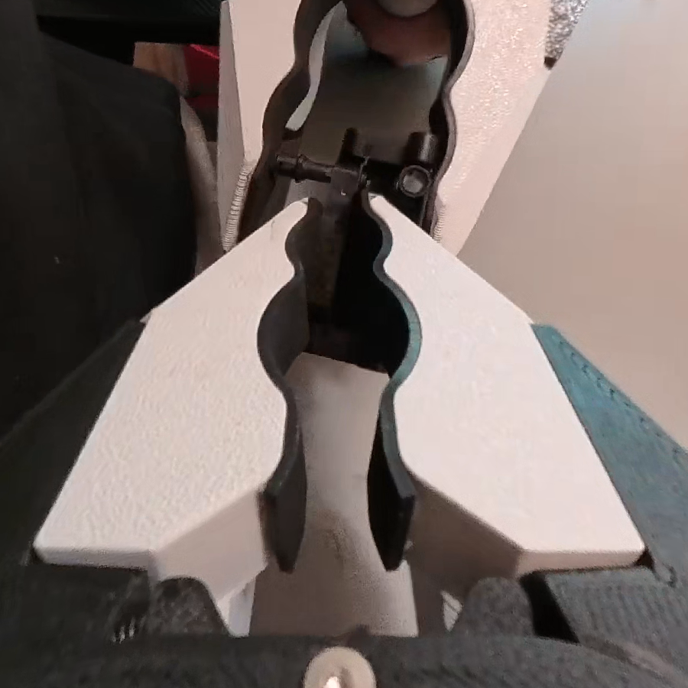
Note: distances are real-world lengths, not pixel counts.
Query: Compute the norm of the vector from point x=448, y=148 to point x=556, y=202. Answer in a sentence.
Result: Measured point to point, point x=448, y=148 and point x=556, y=202 are 9.8 cm apart.
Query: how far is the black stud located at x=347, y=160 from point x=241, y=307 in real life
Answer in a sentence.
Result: Going straight from point x=241, y=307 to the black stud located at x=347, y=160 covers 6.9 cm.
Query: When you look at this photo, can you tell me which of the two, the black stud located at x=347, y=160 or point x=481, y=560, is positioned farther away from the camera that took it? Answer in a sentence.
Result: From the camera's viewpoint, the farther of the black stud located at x=347, y=160 and point x=481, y=560 is the black stud located at x=347, y=160.
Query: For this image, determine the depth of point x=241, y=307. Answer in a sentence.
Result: The distance between the lens and point x=241, y=307 is 9.7 cm.
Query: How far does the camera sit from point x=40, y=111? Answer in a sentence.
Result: The range from the camera to point x=40, y=111 is 18.6 cm.
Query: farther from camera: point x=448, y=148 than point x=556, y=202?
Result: no
